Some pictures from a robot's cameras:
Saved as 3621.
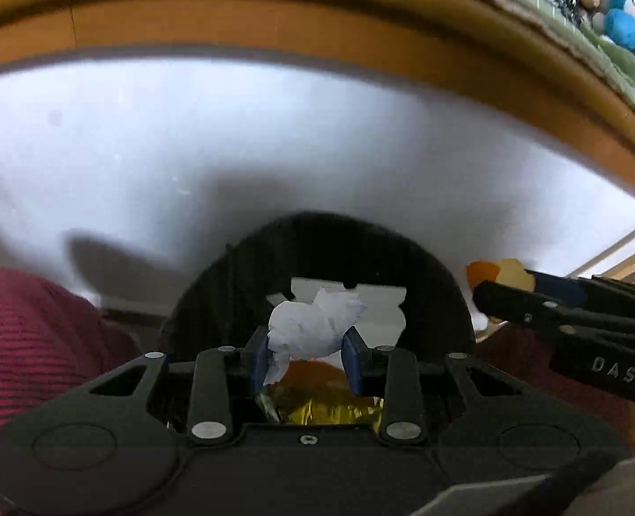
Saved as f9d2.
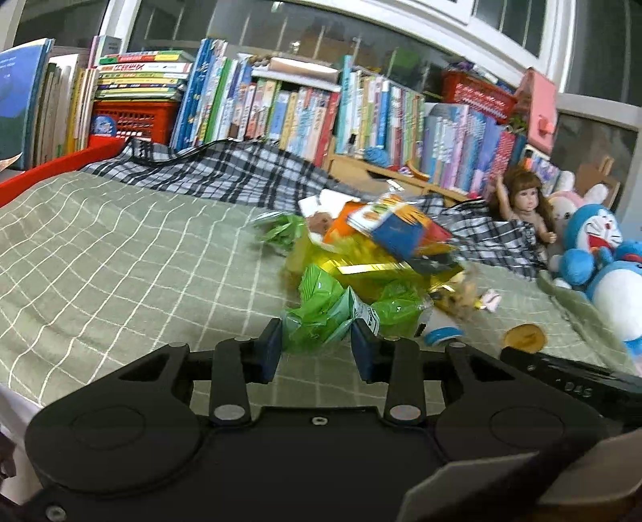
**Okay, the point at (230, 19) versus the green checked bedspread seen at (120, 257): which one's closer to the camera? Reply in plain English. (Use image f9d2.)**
That would be the green checked bedspread seen at (120, 257).

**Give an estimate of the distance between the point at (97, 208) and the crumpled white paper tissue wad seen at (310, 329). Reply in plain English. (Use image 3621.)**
The distance is about 0.311 m.

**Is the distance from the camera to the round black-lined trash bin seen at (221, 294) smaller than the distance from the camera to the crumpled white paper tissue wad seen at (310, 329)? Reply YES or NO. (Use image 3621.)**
NO

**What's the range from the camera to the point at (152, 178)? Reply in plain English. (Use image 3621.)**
I'd estimate 0.279 m.

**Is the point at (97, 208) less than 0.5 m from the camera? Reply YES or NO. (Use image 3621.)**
YES

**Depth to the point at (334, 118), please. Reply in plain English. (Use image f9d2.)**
0.621 m.

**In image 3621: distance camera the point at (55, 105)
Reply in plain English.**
0.185 m from the camera.

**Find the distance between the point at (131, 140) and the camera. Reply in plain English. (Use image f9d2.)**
Close to 0.511 m.

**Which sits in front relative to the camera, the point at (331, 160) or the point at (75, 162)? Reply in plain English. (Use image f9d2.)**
The point at (75, 162).

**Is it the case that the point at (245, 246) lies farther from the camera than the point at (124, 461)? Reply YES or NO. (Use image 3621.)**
YES

